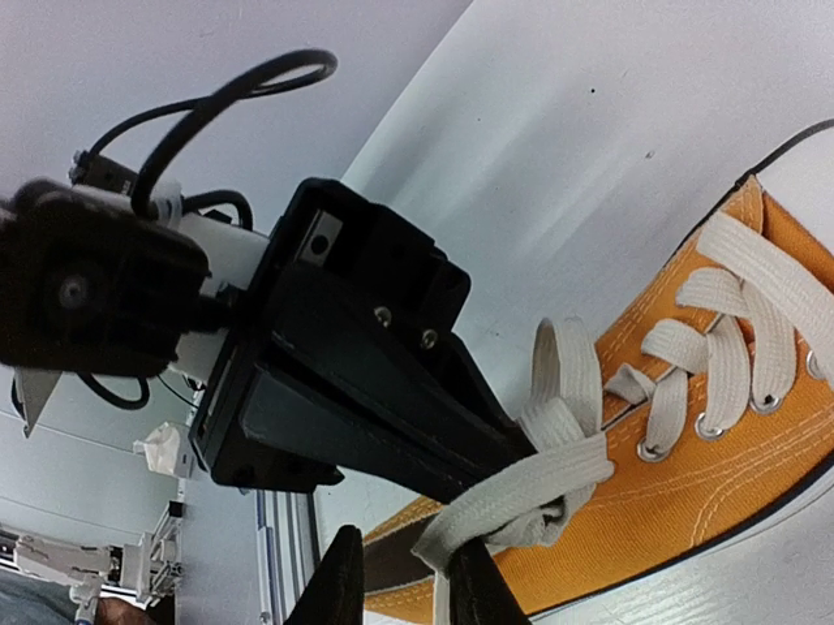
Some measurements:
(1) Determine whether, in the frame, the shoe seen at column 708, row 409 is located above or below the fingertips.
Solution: Above.
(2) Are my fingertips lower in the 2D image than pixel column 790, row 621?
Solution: No.
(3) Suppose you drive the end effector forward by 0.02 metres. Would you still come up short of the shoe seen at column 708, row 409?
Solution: No.
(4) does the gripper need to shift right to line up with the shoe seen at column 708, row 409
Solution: Yes.
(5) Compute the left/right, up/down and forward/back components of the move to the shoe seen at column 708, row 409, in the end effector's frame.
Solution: 0.069 metres right / 0.028 metres up / 0.008 metres forward.
